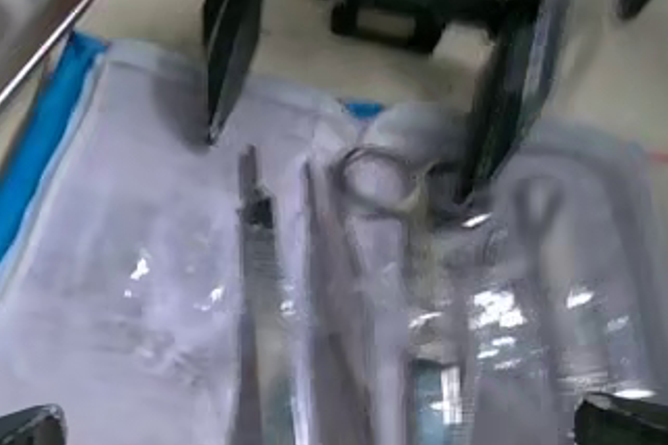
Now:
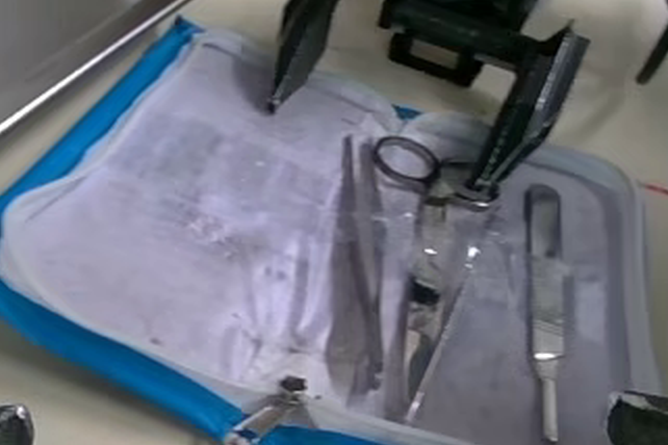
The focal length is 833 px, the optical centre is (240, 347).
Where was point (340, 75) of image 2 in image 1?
[278, 75]
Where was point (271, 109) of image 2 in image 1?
[208, 144]
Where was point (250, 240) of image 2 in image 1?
[212, 352]
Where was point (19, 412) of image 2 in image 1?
on the gripper
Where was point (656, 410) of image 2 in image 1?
on the gripper
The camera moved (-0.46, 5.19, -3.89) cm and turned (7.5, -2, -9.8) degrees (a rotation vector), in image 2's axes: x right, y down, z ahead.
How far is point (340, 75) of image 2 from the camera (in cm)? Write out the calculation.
Match in image 1: (278, 75)
Lens distortion: small
Corrected for the turn = (278, 75) rotated by (-7.5, 2, 9.8) degrees = (341, 203)
Shift in y = 203 - 75 = 128 px
Pixels from centre = 203 - 347 = -144 px
Depth = (focal length * move down - pixels from centre * move ahead) / shift = (833 * 5.19 - (-144) * (-3.89)) / 128 = (4323.27 - 560.16) / 128 = 3763.11 / 128 = 29.4 cm
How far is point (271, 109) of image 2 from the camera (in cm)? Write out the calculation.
Match in image 1: (208, 144)
Lens distortion: small
Corrected for the turn = (208, 144) rotated by (-7.5, 2, 9.8) degrees = (262, 256)
Shift in y = 256 - 109 = 147 px
Pixels from centre = 256 - 347 = -91 px
Depth = (focal length * move down - pixels from centre * move ahead) / shift = (833 * 5.19 - (-91) * (-3.89)) / 147 = (4323.27 - 353.99) / 147 = 3969.28 / 147 = 27.0 cm
